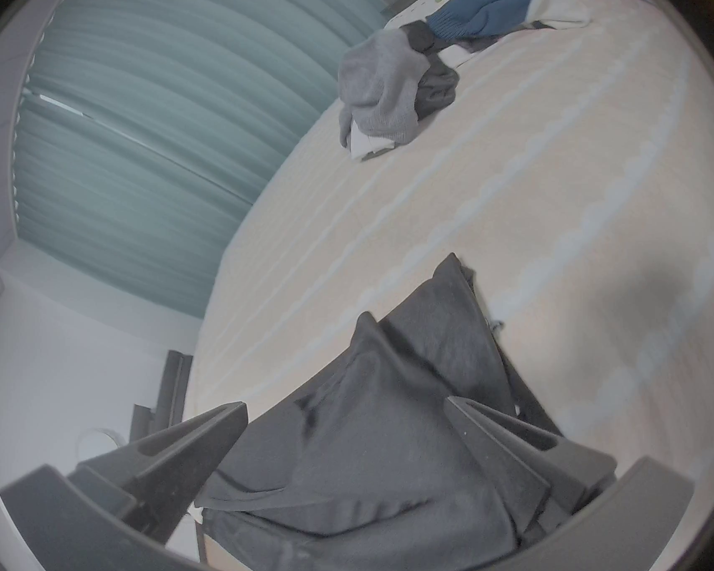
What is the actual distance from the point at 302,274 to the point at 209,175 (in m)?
1.46

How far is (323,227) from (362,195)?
0.08 meters

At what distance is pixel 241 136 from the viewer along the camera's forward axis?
1082 millimetres

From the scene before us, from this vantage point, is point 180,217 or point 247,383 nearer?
point 247,383

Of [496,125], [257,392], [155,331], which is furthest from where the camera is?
[155,331]

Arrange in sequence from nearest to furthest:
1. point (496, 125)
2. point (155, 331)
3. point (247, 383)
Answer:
point (496, 125)
point (247, 383)
point (155, 331)

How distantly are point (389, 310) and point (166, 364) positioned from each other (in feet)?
8.40

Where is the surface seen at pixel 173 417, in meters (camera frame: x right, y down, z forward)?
(-1.715, 1.231, 1.398)

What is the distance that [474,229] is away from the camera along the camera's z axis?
14.9 cm

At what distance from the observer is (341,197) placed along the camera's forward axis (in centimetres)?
32.3

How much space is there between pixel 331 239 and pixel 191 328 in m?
2.58

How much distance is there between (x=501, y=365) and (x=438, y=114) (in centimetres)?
29.9

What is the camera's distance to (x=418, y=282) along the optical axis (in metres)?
0.17

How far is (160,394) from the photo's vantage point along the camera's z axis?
1420 millimetres

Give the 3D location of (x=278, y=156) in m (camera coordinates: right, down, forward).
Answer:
(-0.494, -0.844, 1.240)

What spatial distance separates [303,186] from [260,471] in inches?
22.41

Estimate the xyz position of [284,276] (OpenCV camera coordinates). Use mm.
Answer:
(-122, -15, 354)

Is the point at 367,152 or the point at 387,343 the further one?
the point at 367,152

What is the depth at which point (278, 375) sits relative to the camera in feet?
0.83

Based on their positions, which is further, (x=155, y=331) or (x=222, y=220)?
(x=155, y=331)

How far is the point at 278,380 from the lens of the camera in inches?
9.82

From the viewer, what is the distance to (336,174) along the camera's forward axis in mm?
378

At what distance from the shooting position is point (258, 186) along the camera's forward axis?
1342 mm
